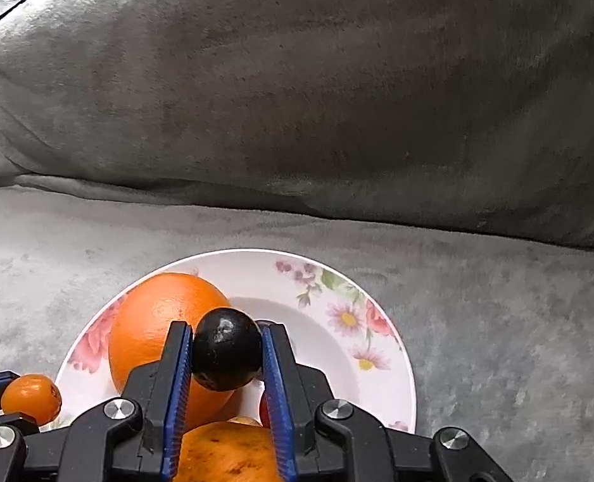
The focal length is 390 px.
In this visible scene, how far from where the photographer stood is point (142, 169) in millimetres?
288

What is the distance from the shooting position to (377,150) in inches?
9.07

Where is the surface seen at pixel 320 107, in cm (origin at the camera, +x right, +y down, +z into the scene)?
(1.5, -7.5, 21.4)

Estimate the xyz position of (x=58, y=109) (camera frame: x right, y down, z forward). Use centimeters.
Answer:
(-18.7, -10.8, 25.8)

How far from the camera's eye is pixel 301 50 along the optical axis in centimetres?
19.2

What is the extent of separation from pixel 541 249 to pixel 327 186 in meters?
0.158

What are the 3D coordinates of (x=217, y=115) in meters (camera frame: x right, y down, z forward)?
(-0.047, -0.078, 0.229)

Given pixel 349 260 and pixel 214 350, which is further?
pixel 349 260

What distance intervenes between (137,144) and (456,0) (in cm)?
23.2

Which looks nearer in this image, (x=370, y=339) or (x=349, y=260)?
(x=370, y=339)

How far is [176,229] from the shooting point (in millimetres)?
285

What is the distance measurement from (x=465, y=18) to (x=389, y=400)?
0.183 metres

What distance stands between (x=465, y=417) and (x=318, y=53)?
0.202 meters

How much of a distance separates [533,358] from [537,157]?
0.375 ft

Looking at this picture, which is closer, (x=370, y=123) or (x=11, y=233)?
(x=370, y=123)

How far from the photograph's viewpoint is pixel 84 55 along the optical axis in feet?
0.698

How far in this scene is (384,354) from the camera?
0.174 m

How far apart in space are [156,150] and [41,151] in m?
0.154

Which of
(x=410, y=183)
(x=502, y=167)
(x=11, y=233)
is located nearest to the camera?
(x=502, y=167)

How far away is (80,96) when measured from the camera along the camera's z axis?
242 millimetres

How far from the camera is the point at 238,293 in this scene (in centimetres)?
21.7

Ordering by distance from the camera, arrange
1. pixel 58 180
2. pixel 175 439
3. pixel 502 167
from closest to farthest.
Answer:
pixel 175 439
pixel 502 167
pixel 58 180

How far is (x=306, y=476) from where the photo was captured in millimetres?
68
